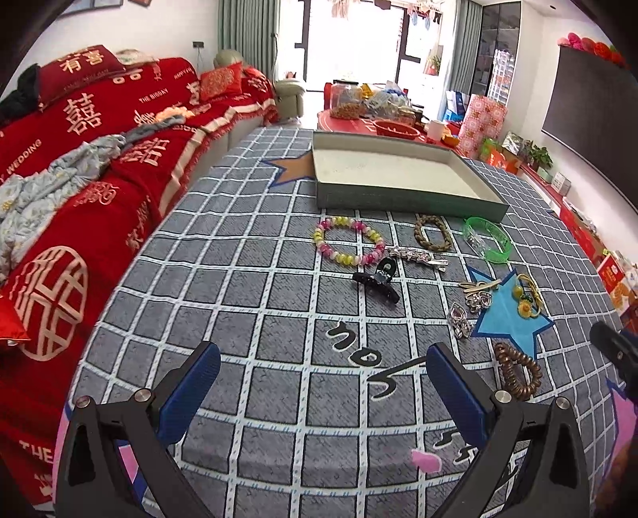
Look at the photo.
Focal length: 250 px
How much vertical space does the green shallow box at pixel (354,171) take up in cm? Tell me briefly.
It's 3.6 centimetres tall.

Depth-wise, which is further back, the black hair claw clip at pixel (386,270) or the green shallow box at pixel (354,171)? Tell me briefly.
the green shallow box

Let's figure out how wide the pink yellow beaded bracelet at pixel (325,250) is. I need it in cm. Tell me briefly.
Probably around 7.1 centimetres.

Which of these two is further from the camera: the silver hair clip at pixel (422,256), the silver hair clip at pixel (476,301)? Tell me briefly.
The silver hair clip at pixel (422,256) is further away.

